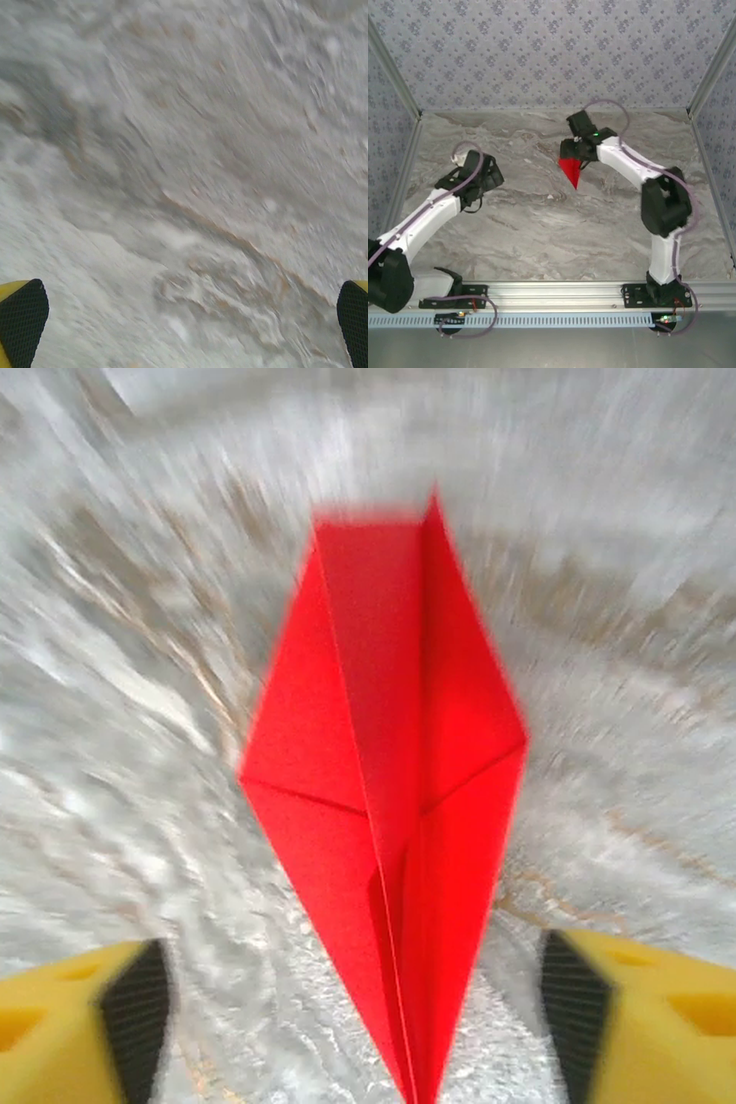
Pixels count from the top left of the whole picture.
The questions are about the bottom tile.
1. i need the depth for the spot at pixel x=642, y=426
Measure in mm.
202
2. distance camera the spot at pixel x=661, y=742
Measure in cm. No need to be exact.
19
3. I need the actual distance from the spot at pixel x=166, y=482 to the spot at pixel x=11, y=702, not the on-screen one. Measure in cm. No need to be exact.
10
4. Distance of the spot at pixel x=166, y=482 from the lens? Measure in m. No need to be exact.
0.22
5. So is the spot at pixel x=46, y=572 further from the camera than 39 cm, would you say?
no
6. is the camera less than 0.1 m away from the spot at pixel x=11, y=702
no
